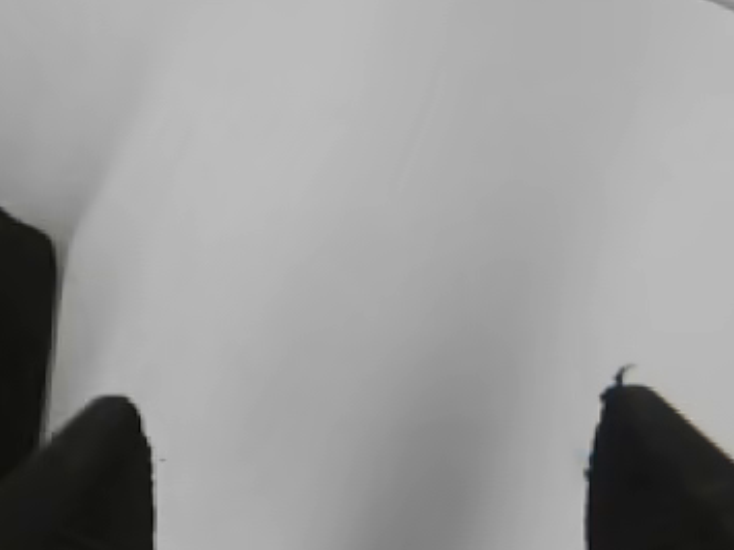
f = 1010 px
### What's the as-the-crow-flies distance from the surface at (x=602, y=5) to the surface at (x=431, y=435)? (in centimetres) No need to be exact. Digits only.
22

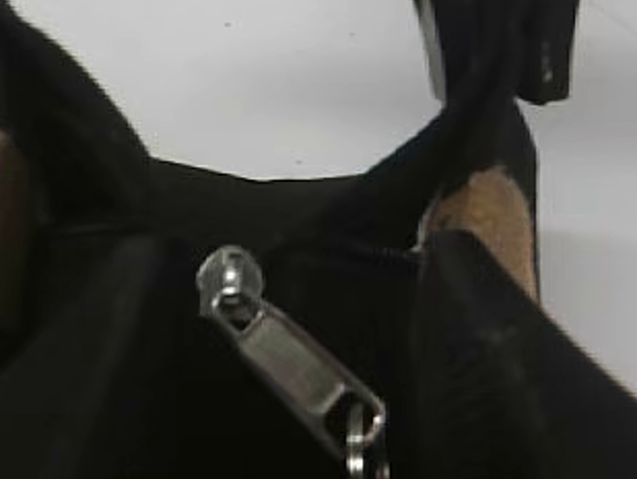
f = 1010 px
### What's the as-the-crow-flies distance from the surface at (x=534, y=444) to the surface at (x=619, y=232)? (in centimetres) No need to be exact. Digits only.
28

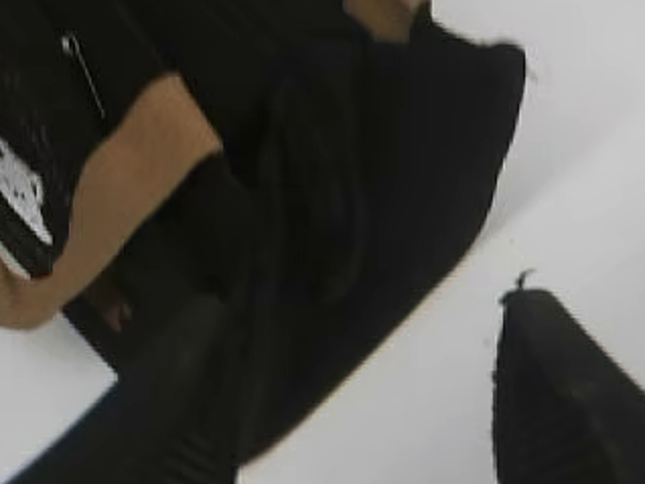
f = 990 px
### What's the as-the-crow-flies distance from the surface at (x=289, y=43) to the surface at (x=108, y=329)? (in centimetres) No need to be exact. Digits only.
16

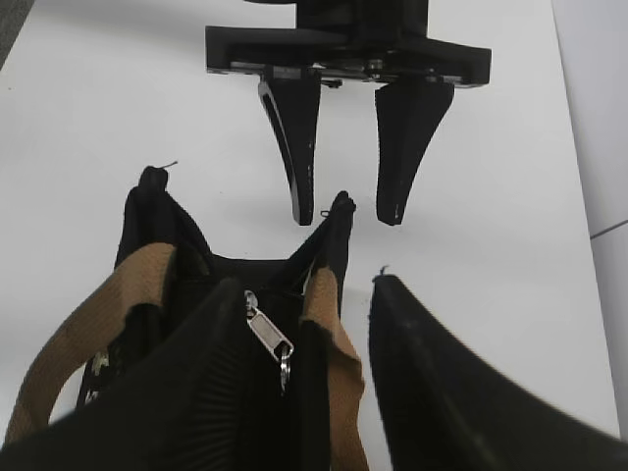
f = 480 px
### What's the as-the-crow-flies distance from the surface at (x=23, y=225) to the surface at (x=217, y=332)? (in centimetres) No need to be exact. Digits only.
35

